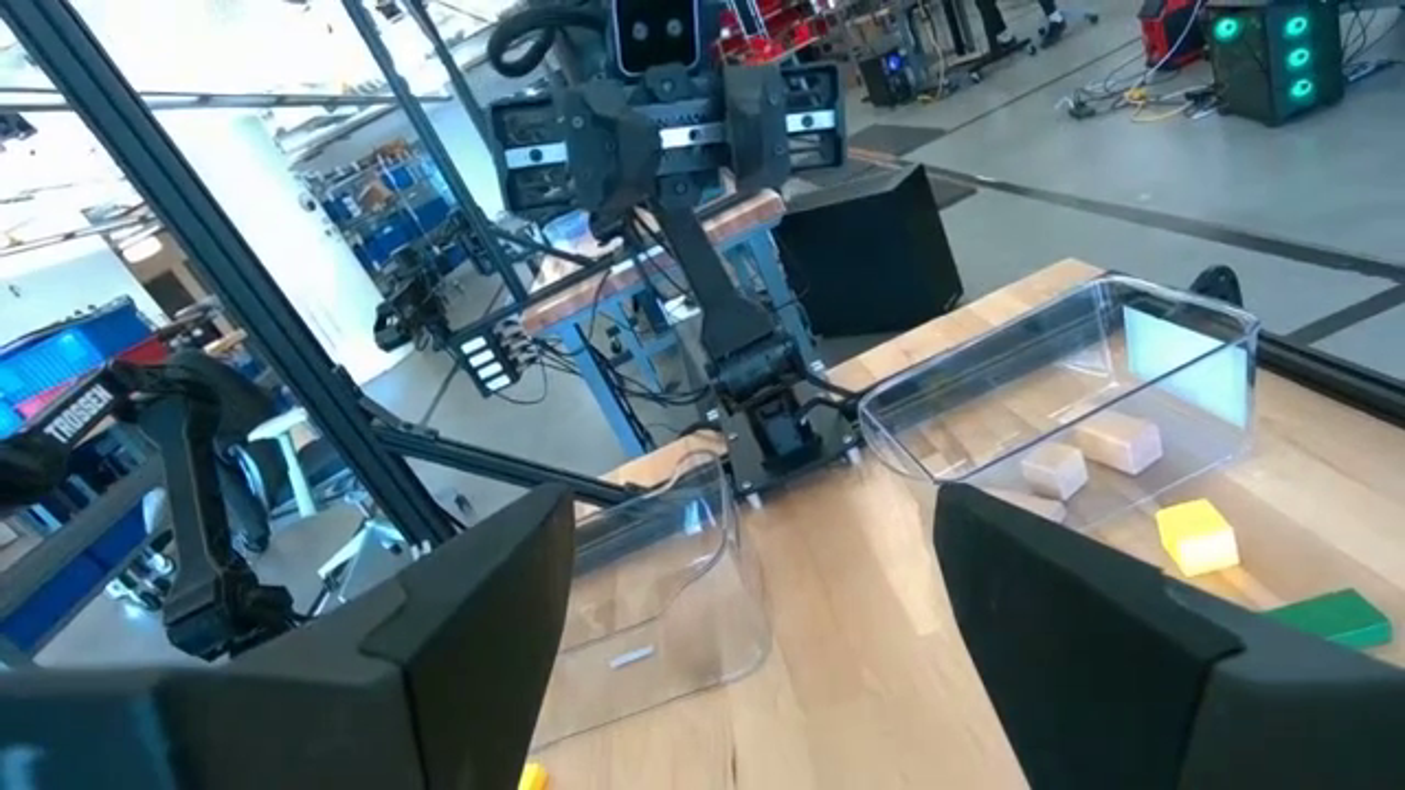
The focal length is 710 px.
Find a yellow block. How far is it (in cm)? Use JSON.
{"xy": [1197, 534], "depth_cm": 42.0}
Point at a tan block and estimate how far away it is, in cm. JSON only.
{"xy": [1050, 468], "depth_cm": 50.6}
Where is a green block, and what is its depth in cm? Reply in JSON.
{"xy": [1333, 615], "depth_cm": 35.8}
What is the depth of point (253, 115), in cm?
411.9
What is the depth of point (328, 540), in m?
3.15
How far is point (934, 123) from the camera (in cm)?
492.4
